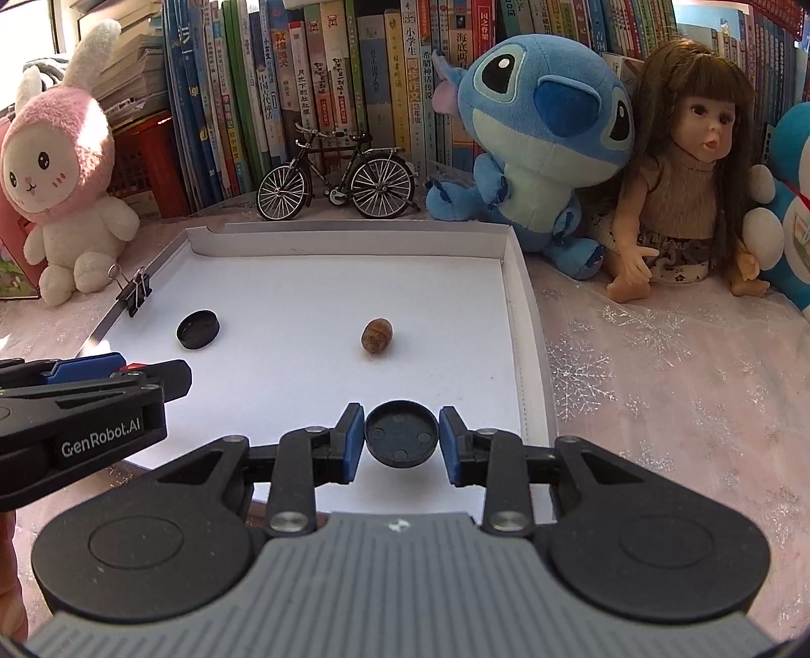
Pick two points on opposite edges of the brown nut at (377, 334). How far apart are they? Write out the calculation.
True span ≈ 2.3 cm
Opposite edges: (366, 351), (388, 320)
Apparent span = √((388 − 366)² + (351 − 320)²) = 38 px
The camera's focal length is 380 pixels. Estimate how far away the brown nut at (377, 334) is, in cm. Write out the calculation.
Distance = focal length × true span / apparent span = 380 × 2.3 / 38 = 23.0 cm
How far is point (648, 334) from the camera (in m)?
0.232
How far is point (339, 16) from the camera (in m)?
0.286
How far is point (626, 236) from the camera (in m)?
0.257
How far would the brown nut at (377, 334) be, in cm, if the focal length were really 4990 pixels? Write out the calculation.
Distance = focal length × true span / apparent span = 4990 × 2.3 / 38 = 302.0 cm
